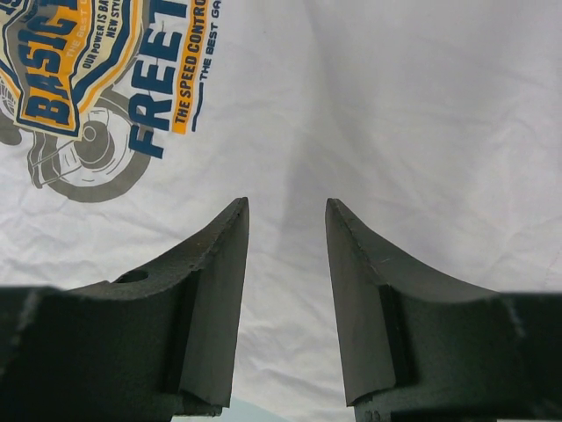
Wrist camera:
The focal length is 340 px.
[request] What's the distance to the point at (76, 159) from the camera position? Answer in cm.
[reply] 24 cm.
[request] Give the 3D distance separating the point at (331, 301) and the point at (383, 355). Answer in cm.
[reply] 15 cm.
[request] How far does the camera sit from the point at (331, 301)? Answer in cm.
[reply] 21 cm.
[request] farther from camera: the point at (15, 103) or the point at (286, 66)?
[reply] The point at (15, 103).
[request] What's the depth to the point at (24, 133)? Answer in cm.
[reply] 25 cm.
